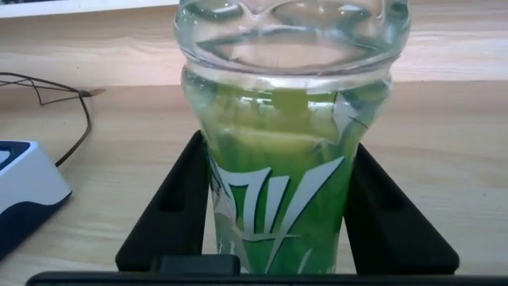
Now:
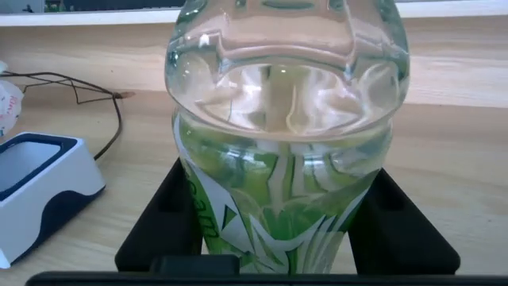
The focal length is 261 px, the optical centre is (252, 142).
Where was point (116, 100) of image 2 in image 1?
[83, 99]
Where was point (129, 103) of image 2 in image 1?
[99, 101]
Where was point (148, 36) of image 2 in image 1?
[113, 27]
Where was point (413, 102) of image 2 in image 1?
[395, 80]
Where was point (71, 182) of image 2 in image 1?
[28, 191]
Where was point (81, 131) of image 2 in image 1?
[43, 135]
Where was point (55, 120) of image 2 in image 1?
[14, 124]
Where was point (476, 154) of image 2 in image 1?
[464, 128]
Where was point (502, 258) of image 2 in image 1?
[501, 233]
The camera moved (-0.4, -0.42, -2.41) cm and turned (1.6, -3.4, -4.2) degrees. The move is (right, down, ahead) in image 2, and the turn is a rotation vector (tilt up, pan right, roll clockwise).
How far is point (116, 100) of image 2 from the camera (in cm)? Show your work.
Same point in image 1: (83, 99)
Lens distortion: small
Without the rotation = (83, 99) rotated by (-1.6, 3.4, 4.2) degrees = (108, 97)
Shift in x = 108 - 116 = -8 px, too small to triangulate
Depth by eye ~ 57.1 cm
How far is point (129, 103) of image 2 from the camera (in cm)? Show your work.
Same point in image 1: (99, 101)
Lens distortion: small
Without the rotation = (99, 101) rotated by (-1.6, 3.4, 4.2) degrees = (123, 99)
Shift in x = 123 - 129 = -6 px, too small to triangulate
Depth by eye ~ 55.4 cm
